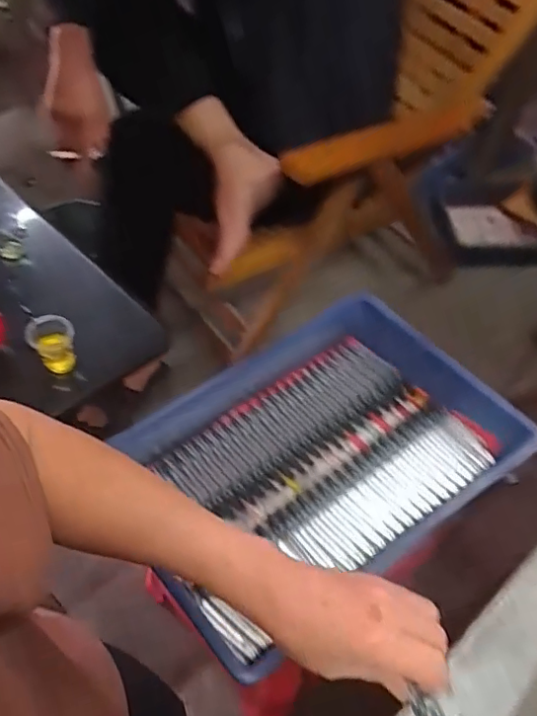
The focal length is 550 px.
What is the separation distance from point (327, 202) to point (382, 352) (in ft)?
1.39

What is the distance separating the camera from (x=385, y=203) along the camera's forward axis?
1279 mm

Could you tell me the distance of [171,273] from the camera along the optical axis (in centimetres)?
120.0

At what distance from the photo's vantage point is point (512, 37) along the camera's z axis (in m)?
1.14

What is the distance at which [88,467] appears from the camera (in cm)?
31.8

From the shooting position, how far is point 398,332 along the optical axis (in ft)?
2.37

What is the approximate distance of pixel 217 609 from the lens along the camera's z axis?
512mm

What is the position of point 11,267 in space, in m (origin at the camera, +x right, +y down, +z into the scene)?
(-0.357, -0.110, 0.768)

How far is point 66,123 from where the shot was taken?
0.97m

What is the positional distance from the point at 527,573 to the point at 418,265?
125.9 cm

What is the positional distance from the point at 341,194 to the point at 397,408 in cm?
48.8

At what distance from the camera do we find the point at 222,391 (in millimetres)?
650

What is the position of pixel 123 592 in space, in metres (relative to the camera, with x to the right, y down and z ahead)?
(-0.286, 0.462, 0.977)

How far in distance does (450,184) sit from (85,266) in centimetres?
118.0

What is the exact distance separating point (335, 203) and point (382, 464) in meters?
0.58

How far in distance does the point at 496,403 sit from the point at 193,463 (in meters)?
0.36

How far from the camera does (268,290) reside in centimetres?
137.8

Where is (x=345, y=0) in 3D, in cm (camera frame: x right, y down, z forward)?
(12.0, -59.1, 115.8)
